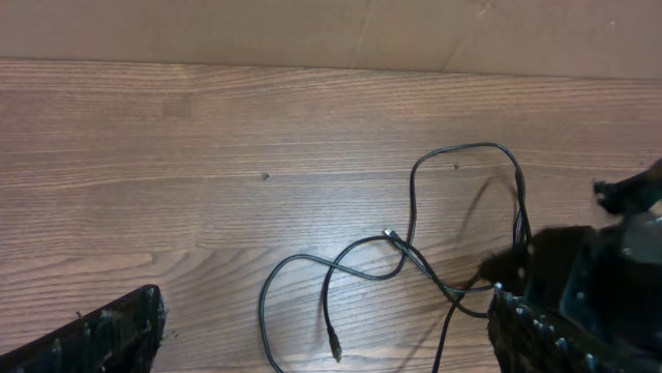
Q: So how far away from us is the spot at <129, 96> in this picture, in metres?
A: It's 0.435 m away.
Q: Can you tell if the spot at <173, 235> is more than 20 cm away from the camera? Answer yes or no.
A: Yes.
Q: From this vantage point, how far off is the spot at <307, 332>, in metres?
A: Looks like 0.380 m.
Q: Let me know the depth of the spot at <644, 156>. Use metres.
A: That's 0.533 m.
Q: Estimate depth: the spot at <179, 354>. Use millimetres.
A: Around 354 mm.
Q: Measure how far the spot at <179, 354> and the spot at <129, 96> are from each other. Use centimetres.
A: approx 32.3 cm
